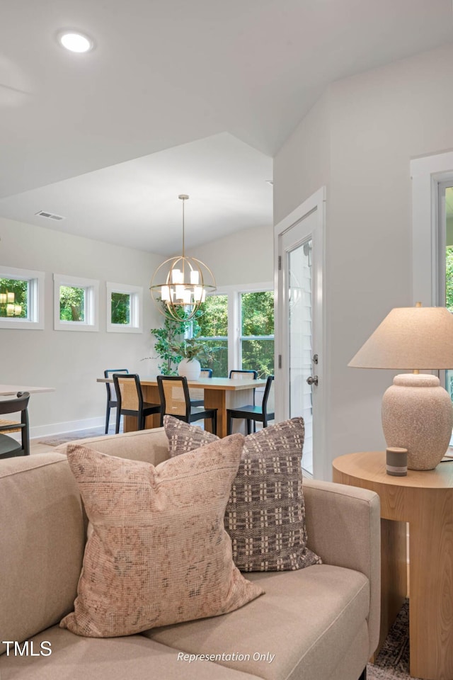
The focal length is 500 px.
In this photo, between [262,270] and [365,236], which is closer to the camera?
[365,236]

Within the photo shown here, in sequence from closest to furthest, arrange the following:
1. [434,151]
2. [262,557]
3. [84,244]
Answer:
[262,557] → [434,151] → [84,244]

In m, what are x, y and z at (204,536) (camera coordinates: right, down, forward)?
(-0.05, 0.48, 1.24)

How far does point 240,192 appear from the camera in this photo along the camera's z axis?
6.00 meters

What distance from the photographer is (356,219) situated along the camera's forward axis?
280 centimetres

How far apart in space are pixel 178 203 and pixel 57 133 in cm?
287

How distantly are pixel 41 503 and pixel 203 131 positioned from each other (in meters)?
2.99

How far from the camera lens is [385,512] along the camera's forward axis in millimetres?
1749

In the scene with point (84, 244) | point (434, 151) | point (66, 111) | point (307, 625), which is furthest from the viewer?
point (84, 244)

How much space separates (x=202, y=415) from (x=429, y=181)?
325cm

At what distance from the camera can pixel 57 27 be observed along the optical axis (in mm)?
2414

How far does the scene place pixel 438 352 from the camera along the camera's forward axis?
5.90 ft

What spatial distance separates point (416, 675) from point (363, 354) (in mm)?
1099

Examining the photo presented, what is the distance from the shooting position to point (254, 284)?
7.65m

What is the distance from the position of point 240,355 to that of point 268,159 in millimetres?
3552

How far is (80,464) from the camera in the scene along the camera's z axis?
124 cm

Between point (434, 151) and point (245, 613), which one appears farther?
point (434, 151)

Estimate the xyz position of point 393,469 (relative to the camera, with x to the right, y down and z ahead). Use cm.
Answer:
(61, 47, 184)

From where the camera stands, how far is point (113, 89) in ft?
9.66

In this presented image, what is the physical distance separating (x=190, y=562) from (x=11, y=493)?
46 cm

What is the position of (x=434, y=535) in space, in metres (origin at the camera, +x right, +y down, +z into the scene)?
(0.70, 0.66, 1.69)

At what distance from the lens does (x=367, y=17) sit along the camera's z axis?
2332 millimetres

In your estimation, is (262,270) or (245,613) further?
(262,270)
